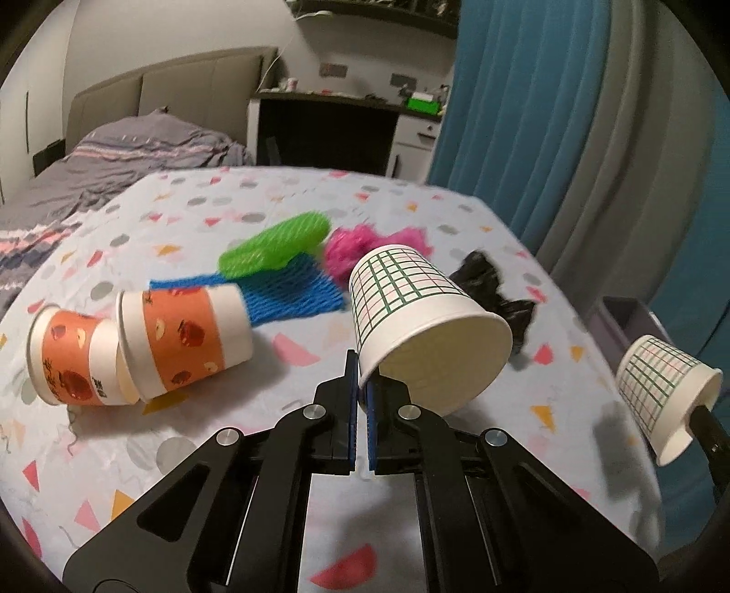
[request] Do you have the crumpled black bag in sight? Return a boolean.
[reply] true
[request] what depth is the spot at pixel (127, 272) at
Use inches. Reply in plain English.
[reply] I'd say 8.6 inches.
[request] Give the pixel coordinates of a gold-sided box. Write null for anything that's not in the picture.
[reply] null
